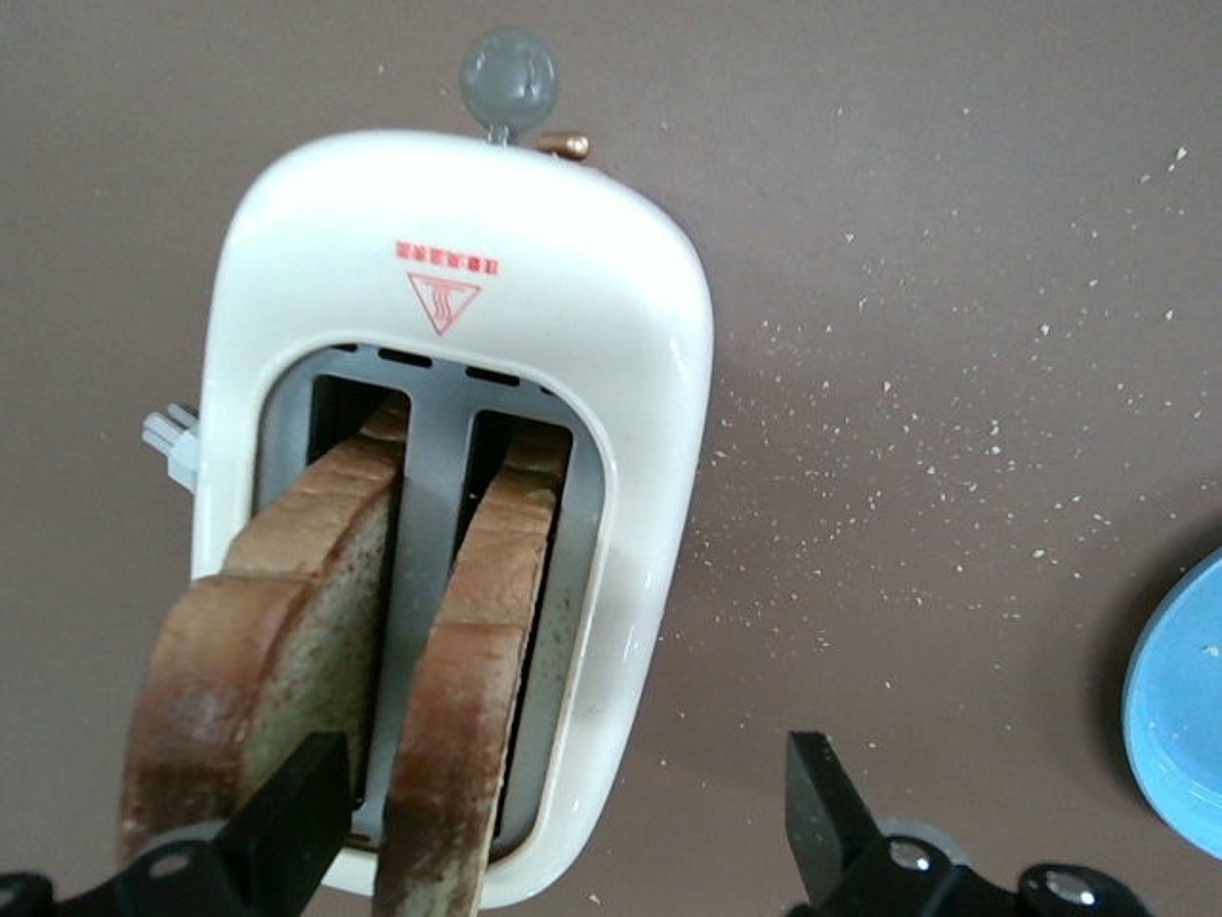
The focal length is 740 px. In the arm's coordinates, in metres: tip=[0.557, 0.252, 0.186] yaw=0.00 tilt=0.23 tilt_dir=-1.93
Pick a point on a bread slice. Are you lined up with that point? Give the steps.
Bread slice: at (447, 774)
Where the gripper would land: (587, 667)
Error right in the image ≈ -0.016 m
Error up in the image ≈ 0.021 m (measured parallel to the ground, though from here the point appears below the landing spot)
Image right, in the arm's axes = (cos(yaw), sin(yaw)) = (cos(0.00), sin(0.00)) = (1.000, 0.000)
Image up, in the arm's axes = (-sin(yaw), cos(yaw)) = (0.000, 1.000)
Move = error right · image right + error up · image up = -0.016 · (1.000, 0.000) + 0.021 · (0.000, 1.000) = (-0.016, 0.021) m
New position = tip + move = (0.557, 0.252) + (-0.016, 0.021) = (0.541, 0.273) m
Distance to move = √((-0.016)² + 0.021²) = 0.026 m
Lined up (within 0.02 m)? 0.026 ≥ 0.02, so no
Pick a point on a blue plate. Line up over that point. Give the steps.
Blue plate: at (1173, 688)
Where the gripper would land: (587, 667)
Error right in the image ≈ 0.261 m
Error up in the image ≈ -0.105 m
Image right, in the arm's axes = (cos(yaw), sin(yaw)) = (cos(0.00), sin(0.00)) = (1.000, 0.000)
Image up, in the arm's axes = (-sin(yaw), cos(yaw)) = (0.000, 1.000)
Move = error right · image right + error up · image up = 0.261 · (1.000, 0.000) + (-0.105) · (0.000, 1.000) = (0.261, -0.105) m
New position = tip + move = (0.557, 0.252) + (0.261, -0.105) = (0.818, 0.147) m
Distance to move = √(0.261² + (-0.105)²) = 0.281 m
Already lined up (within 0.02 m)? 0.281 ≥ 0.02, so no
